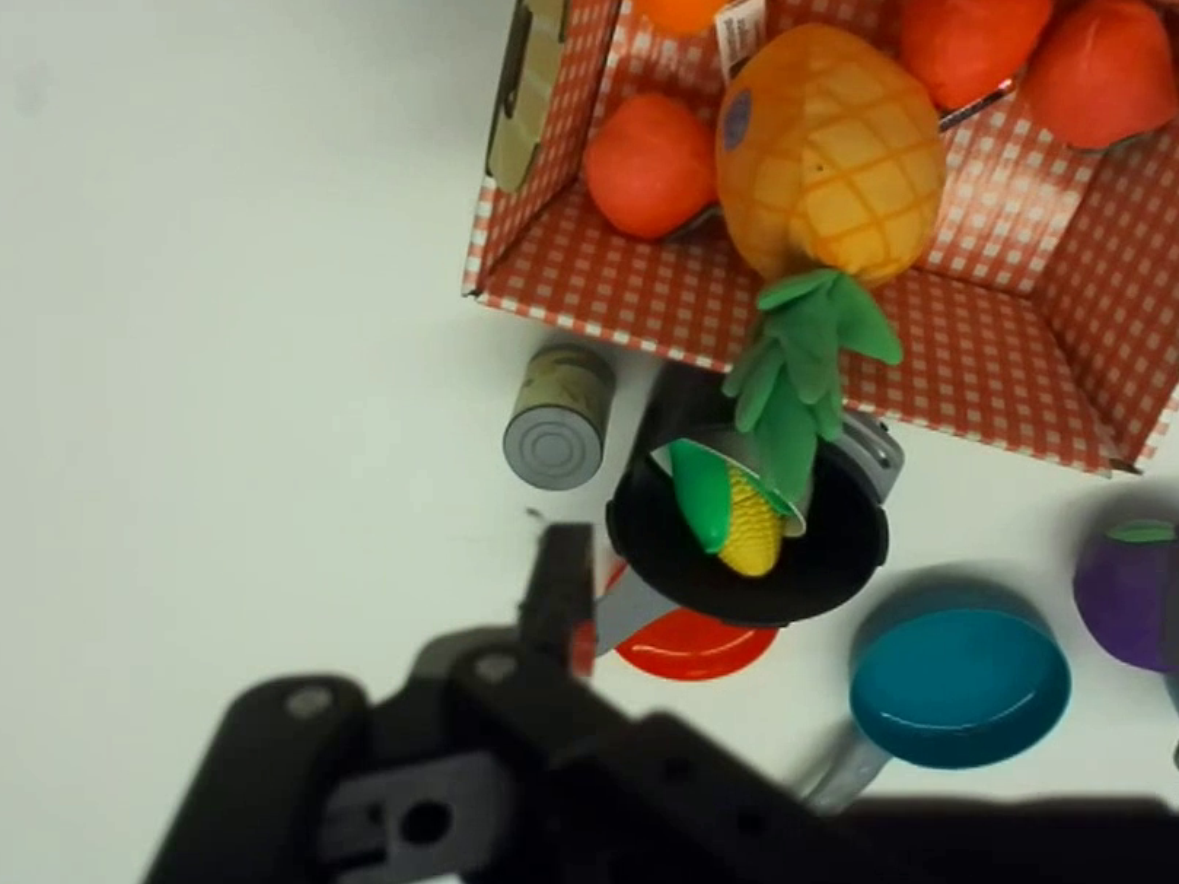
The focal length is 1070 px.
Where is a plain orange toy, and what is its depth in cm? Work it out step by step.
Location: (1096, 86)
Endpoints: (1074, 9), (1122, 139)
Apparent size = √((1122 - 1074)² + (139 - 9)²) = 139 px
Physical size ≈ 5.0 cm
Depth = focal length × physical size / apparent size = 1070 × 5.0 / 139 = 38.5 cm
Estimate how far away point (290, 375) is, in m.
0.51
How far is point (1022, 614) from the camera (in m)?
0.54
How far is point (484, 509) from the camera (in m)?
0.55
